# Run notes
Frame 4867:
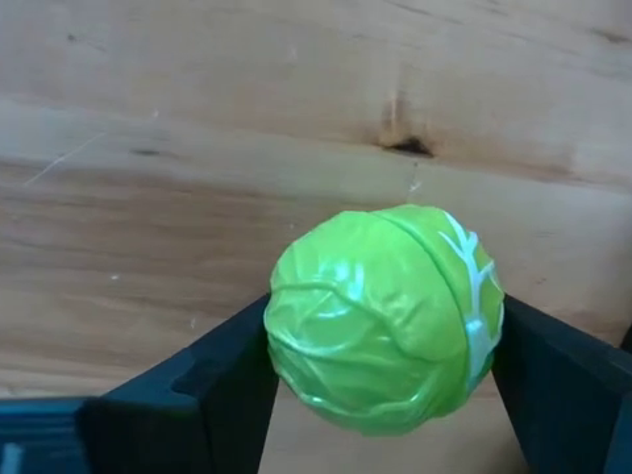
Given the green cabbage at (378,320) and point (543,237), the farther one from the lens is point (543,237).
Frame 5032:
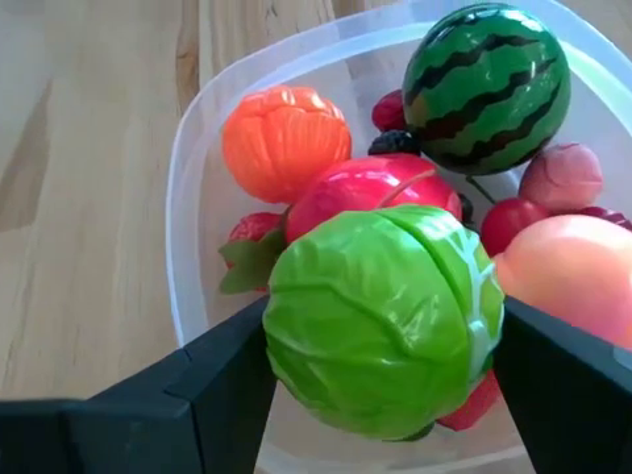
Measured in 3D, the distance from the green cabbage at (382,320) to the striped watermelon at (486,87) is 4 inches.
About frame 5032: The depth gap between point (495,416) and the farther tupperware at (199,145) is 3 inches.
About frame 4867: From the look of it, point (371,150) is 4 inches from the camera.
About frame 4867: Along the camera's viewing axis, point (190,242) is 4 inches out.
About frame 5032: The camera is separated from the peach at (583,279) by 4 inches.
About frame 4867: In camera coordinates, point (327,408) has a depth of 3 inches.
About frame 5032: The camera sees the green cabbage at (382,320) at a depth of 3 inches.
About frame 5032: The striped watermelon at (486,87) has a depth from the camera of 5 inches.
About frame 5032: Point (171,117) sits 10 inches from the camera.
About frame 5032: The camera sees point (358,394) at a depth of 3 inches.
